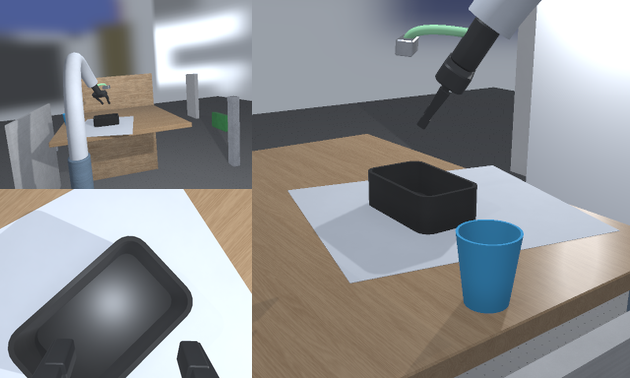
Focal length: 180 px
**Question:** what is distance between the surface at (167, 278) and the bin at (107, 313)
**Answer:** 90 mm

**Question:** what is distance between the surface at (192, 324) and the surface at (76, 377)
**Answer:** 166 mm

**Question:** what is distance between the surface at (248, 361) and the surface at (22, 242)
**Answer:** 348 mm

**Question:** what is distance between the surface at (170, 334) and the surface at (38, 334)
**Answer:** 172 mm

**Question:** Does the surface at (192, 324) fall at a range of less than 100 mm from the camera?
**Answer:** no

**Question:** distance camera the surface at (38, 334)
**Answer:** 232 mm

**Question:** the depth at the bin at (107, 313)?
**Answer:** 240 mm

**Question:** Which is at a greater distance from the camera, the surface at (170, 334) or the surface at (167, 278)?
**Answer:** the surface at (170, 334)

